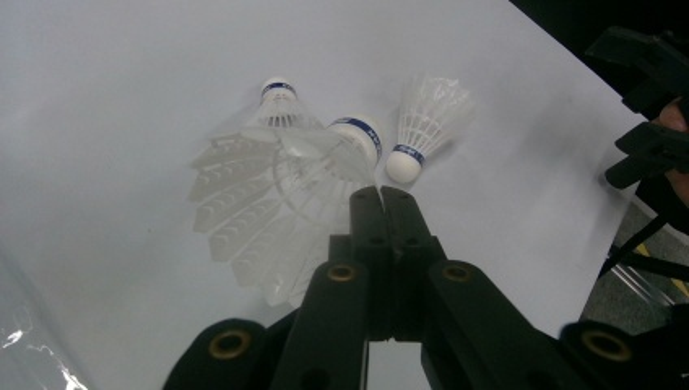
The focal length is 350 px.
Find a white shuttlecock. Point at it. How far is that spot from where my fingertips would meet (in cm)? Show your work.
Where the fingertips would meet: pixel (377, 215), depth: about 11.2 cm
White shuttlecock: pixel (436, 111), depth: about 26.0 cm
Ahead = object depth - fingertip depth = 26.0 - 11.2 = 14.8 cm
Right of the fingertips: about 5.8 cm
Down from the fingertips: about -6.8 cm
Straight-line distance = sqrt(ahead^2 + right^2 + down^2) = sqrt(14.8^2 + 5.8^2 + (-6.8)^2) = 17.3 cm
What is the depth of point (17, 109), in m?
0.209
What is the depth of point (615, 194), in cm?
35.2
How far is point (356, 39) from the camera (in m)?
0.330
